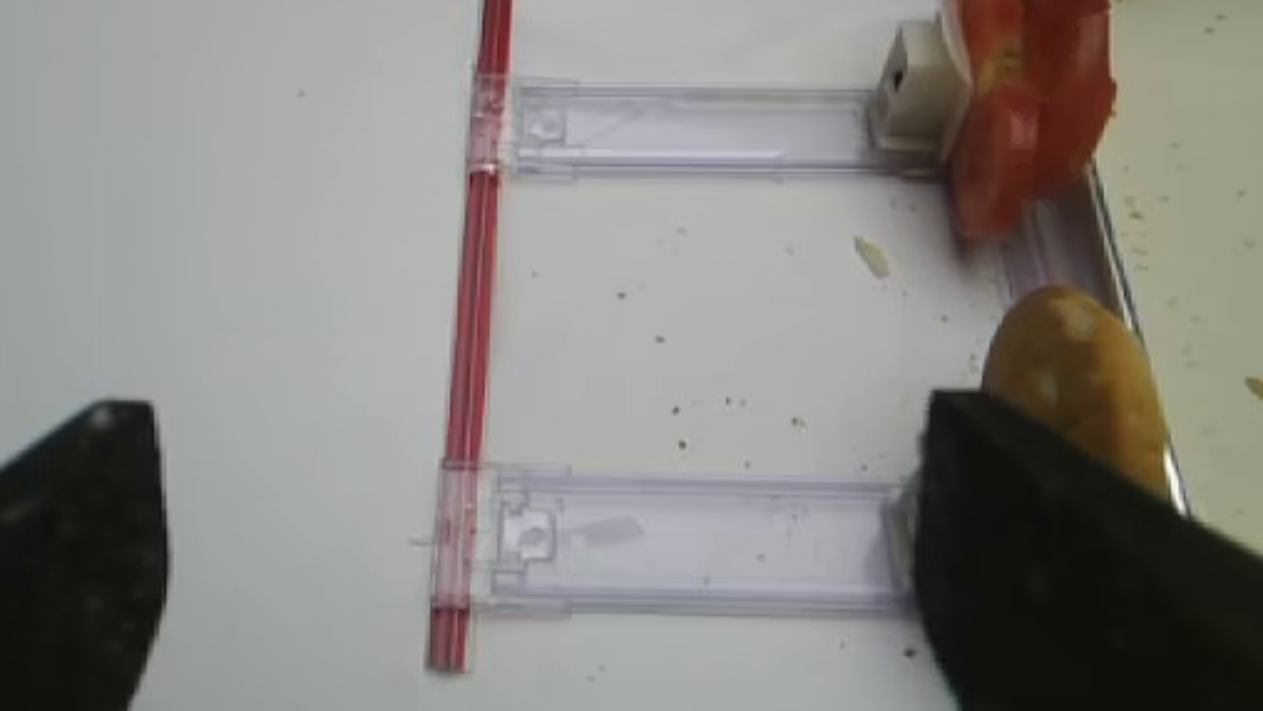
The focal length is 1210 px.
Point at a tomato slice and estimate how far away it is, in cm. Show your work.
Position in the image: (993, 155)
Endpoints: (981, 239), (1005, 82)
Size in the image = sqrt((1005 - 981)**2 + (239 - 82)**2) = 159 px
Actual size ~ 4.6 cm
Distance from the camera = focal length * actual size / size in the image = 1210 * 4.6 / 159 = 35.0 cm
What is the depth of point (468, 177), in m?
0.40
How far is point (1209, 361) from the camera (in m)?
0.35
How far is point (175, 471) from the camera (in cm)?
34.6
